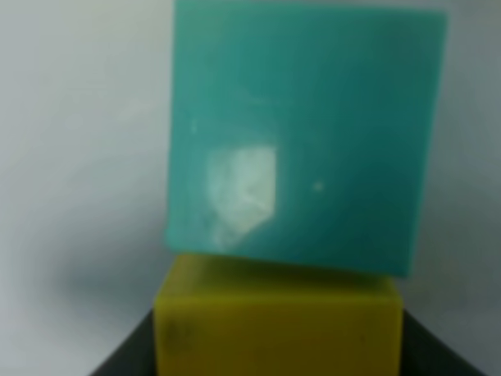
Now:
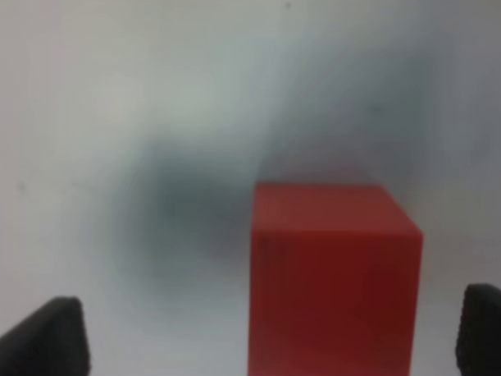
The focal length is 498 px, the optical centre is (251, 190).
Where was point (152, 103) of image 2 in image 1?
out of view
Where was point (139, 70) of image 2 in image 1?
out of view
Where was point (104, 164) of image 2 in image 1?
out of view
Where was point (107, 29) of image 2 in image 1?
out of view
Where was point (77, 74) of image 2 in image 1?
out of view
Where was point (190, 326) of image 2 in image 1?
out of view
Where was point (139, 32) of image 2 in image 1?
out of view
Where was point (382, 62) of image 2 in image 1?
out of view
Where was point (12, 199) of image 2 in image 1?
out of view
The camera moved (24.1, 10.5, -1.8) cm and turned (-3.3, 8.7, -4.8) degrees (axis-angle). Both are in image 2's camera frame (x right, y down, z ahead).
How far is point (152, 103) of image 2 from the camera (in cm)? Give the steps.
Match in image 1: out of view, so can't triangulate
Depth ≈ 14.6 cm
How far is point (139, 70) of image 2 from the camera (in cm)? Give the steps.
Match in image 1: out of view, so can't triangulate
Depth ≈ 14.4 cm
